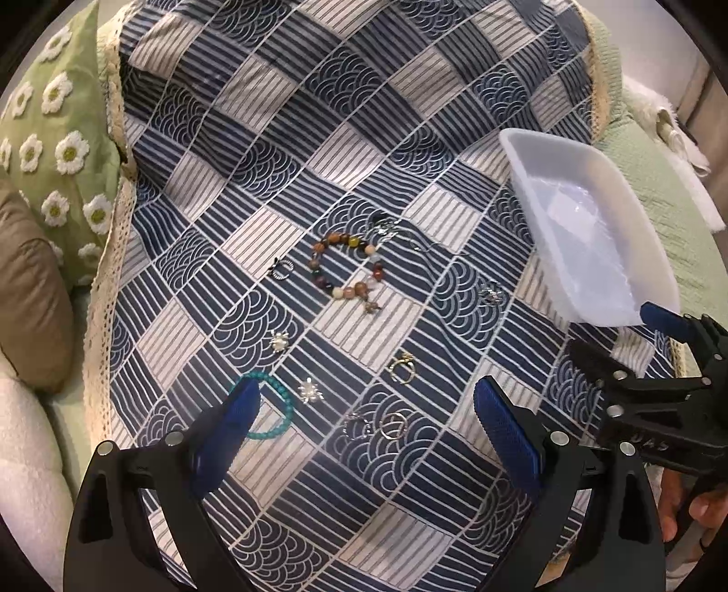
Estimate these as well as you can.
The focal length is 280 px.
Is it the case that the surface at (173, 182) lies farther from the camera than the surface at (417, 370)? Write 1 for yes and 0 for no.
1
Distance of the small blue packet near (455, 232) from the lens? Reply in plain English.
I'd need a view that shows the small blue packet, and this one doesn't.
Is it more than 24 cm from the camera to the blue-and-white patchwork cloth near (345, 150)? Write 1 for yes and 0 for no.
1
